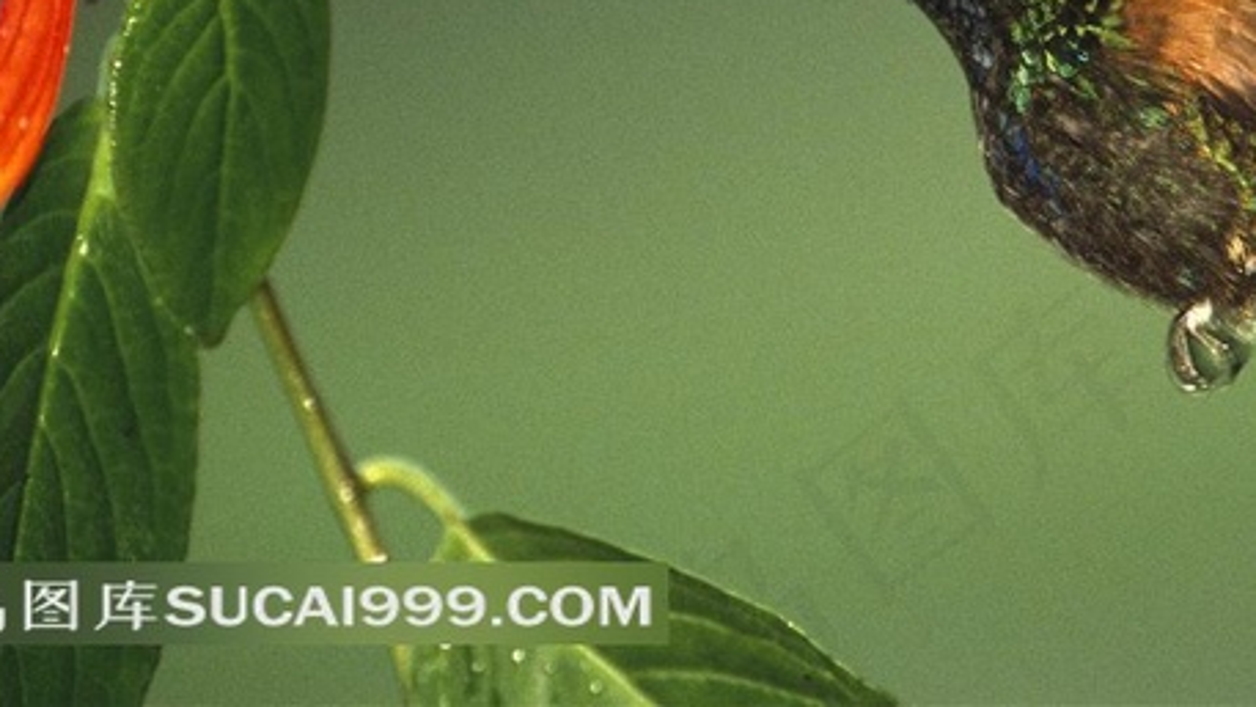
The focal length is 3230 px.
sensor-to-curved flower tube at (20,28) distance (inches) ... 11
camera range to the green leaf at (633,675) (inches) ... 12
